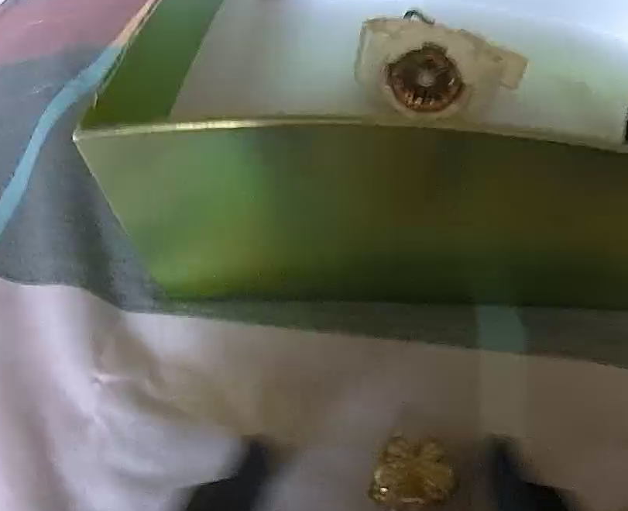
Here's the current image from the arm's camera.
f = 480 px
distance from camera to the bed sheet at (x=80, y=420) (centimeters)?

~13 cm

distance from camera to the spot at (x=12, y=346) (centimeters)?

~14 cm

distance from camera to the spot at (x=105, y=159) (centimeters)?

~10 cm

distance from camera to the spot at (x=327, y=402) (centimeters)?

~13 cm

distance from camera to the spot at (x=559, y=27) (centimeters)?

~24 cm

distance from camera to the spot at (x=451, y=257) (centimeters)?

~12 cm

